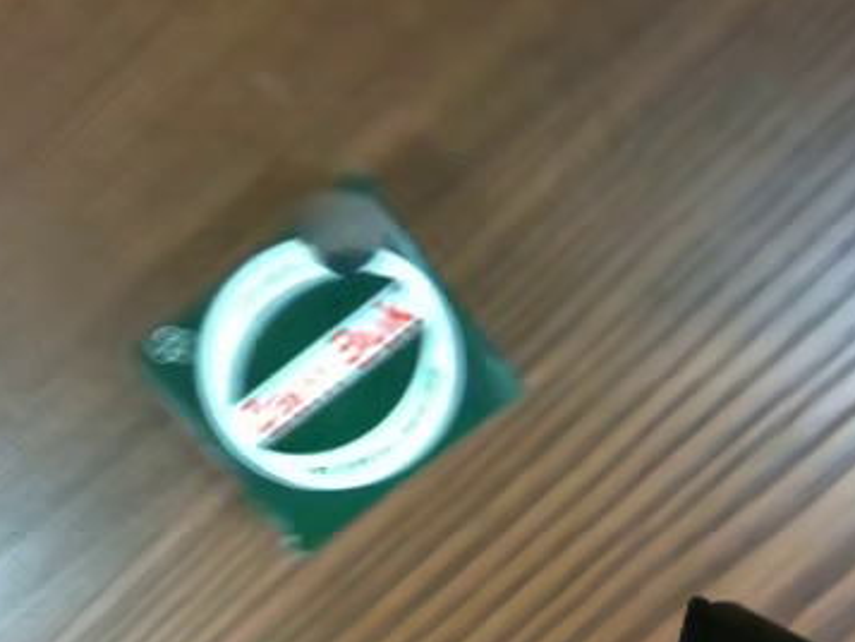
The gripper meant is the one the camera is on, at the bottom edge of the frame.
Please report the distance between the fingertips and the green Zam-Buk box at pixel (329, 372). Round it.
Distance from the fingertips to the green Zam-Buk box: 0.08 metres.

